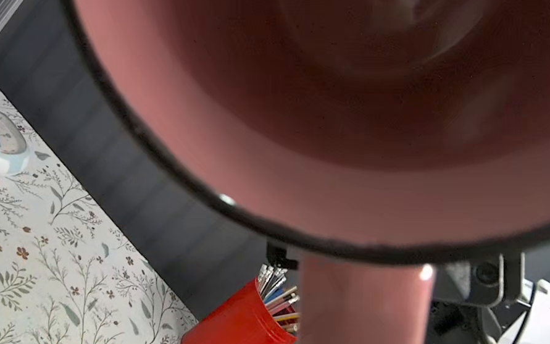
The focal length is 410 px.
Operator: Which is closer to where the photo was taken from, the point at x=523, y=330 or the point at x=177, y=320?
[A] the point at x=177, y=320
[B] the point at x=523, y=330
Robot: B
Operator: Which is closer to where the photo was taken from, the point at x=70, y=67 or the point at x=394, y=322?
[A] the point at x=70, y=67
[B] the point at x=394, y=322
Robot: B
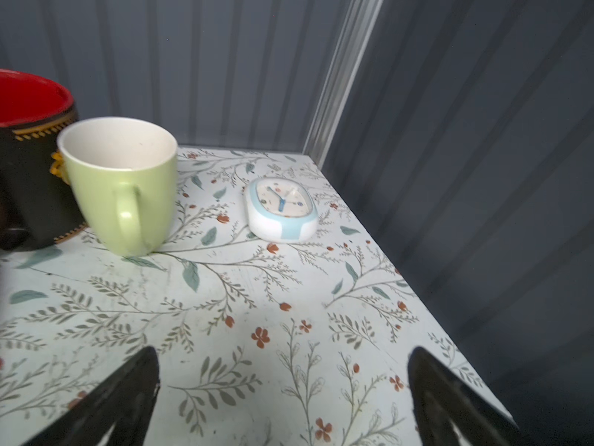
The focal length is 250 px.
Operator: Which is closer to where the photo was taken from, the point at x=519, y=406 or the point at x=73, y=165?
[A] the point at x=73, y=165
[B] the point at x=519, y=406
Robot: A
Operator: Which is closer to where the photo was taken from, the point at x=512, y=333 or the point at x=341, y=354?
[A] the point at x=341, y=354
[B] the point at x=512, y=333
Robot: A
